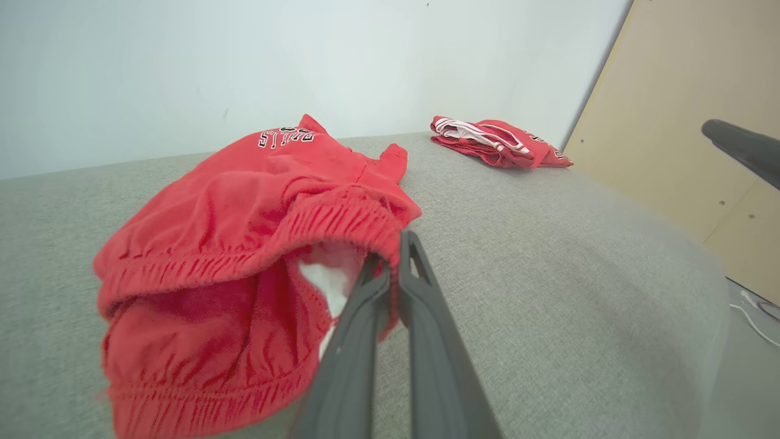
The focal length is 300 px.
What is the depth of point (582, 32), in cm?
87.1
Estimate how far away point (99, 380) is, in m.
0.123
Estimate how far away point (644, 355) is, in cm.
21.4
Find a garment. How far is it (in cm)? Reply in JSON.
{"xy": [489, 139], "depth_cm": 42.5}
